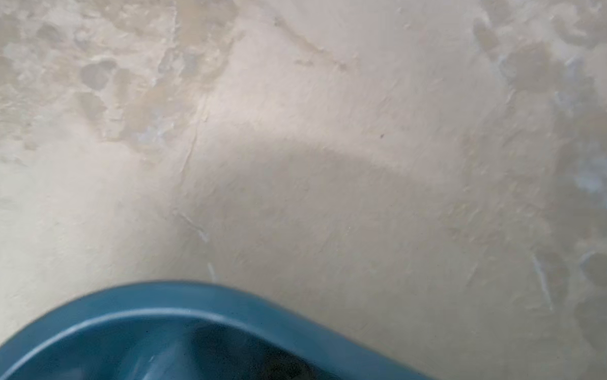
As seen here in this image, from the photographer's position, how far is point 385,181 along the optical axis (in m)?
0.14

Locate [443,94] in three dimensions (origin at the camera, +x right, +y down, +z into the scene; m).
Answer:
(0.050, -0.033, 0.144)

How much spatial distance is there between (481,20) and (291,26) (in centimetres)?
7.2

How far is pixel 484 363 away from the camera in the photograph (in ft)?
0.41

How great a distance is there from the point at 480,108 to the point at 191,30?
0.379 feet

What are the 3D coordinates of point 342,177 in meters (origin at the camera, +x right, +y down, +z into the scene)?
(0.013, -0.004, 0.134)

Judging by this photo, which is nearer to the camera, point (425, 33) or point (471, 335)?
point (471, 335)

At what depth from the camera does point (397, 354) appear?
0.404ft

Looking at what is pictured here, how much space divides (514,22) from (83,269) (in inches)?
7.38

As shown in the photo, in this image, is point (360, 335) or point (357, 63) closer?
point (360, 335)

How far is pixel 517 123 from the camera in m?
0.14

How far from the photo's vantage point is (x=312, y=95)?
0.14m

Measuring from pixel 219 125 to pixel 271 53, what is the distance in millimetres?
34

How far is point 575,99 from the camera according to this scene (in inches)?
5.85

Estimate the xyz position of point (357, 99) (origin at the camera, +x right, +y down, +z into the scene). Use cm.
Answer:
(1.9, -3.2, 14.1)

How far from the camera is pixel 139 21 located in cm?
13.9

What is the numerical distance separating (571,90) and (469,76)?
36 millimetres

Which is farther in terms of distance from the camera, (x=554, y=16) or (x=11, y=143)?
(x=554, y=16)

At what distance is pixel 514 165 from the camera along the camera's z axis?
0.14m

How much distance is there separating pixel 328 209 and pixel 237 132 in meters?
0.04

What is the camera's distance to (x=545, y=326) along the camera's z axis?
0.429 feet
